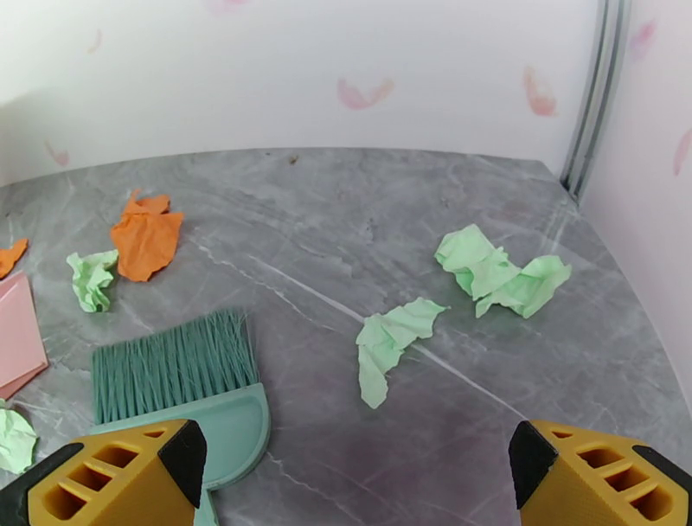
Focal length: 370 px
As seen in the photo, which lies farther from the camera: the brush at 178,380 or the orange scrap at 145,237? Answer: orange scrap
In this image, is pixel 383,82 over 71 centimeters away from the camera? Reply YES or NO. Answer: NO.
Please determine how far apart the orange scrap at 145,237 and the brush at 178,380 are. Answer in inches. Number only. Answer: 5.5
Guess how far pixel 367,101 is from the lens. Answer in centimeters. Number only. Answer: 40.0
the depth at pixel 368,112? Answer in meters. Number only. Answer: 0.410
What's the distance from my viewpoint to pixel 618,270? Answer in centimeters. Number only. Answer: 28.9
